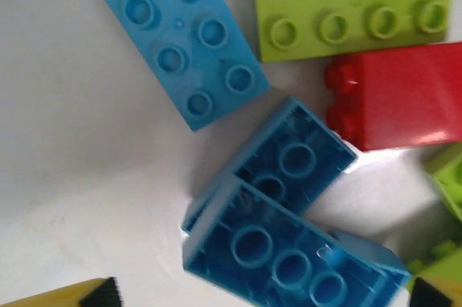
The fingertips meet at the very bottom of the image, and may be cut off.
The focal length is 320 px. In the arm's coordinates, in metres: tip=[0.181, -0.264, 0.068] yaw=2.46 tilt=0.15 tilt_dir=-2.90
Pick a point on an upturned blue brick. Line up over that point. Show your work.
Upturned blue brick: at (293, 276)
Going straight down, the gripper lands at: (259, 272)
Gap right in the image ≈ 0.011 m
Gap up in the image ≈ -0.003 m
Image right, in the arm's axes = (cos(yaw), sin(yaw)) = (cos(2.46), sin(2.46)) = (-0.777, 0.630)
Image up, in the arm's axes = (-sin(yaw), cos(yaw)) = (-0.630, -0.777)
Move = gap right × image right + gap up × image up = 0.011 × (-0.777, 0.630) + (-0.003) × (-0.630, -0.777) = (-0.007, 0.009) m
Target = tip + move = (0.181, -0.264) + (-0.007, 0.009) = (0.174, -0.255) m
Length of the move = √((-0.007)² + 0.009²) = 0.011 m
Already lined up (within 0.02 m)? 0.011 < 0.02, so yes
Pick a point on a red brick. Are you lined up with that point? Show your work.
Red brick: at (410, 96)
Going straight down, the gripper lands at: (259, 272)
Gap right in the image ≈ 0.049 m
Gap up in the image ≈ 0.054 m
Image right, in the arm's axes = (cos(yaw), sin(yaw)) = (cos(2.46), sin(2.46)) = (-0.777, 0.630)
Image up, in the arm's axes = (-sin(yaw), cos(yaw)) = (-0.630, -0.777)
Move = gap right × image right + gap up × image up = 0.049 × (-0.777, 0.630) + 0.054 × (-0.630, -0.777) = (-0.072, -0.011) m
Target = tip + move = (0.181, -0.264) + (-0.072, -0.011) = (0.109, -0.275) m
Length of the move = √((-0.072)² + (-0.011)²) = 0.073 m
Lined up (within 0.02 m)? 0.073 ≥ 0.02, so no
